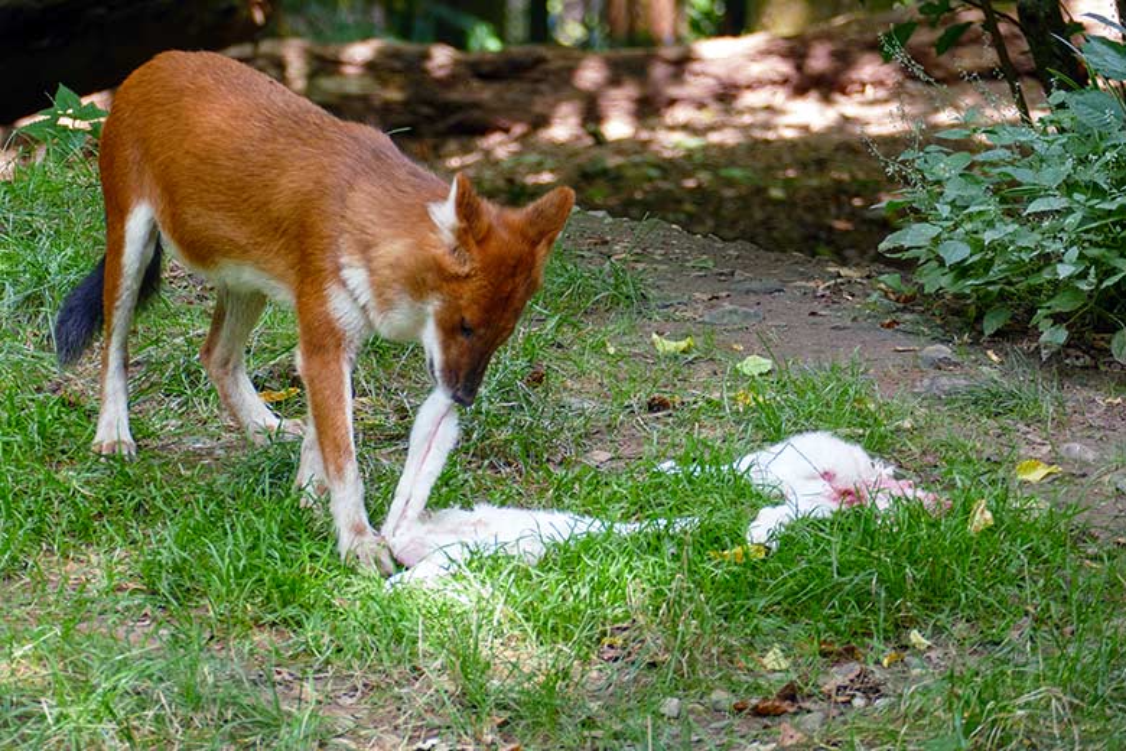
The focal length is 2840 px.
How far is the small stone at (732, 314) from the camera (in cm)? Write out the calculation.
Endpoints: (702, 315), (761, 315)
Physical size ≈ 29.4 cm
Apparent size = 761 − 702 = 59 px
Distance = focal length × physical size ÷ apparent size = 2840 × 29.4 ÷ 59 = 1415.2 cm
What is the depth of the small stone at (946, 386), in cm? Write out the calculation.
Endpoints: (917, 386), (974, 386)
Physical size ≈ 24.9 cm
Apparent size = 974 − 917 = 57 px
Distance = focal length × physical size ÷ apparent size = 2840 × 24.9 ÷ 57 = 1240.6 cm
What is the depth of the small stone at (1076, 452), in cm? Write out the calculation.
Endpoints: (1060, 446), (1097, 457)
Physical size ≈ 15.3 cm
Apparent size = √((1097 − 1060)² + (457 − 446)²) = 39 px
Distance = focal length × physical size ÷ apparent size = 2840 × 15.3 ÷ 39 = 1114.2 cm
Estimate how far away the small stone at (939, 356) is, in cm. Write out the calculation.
Endpoints: (919, 358), (956, 354)
Physical size ≈ 16.8 cm
Apparent size = √((956 − 919)² + (358 − 354)²) = 37 px
Distance = focal length × physical size ÷ apparent size = 2840 × 16.8 ÷ 37 = 1289.5 cm
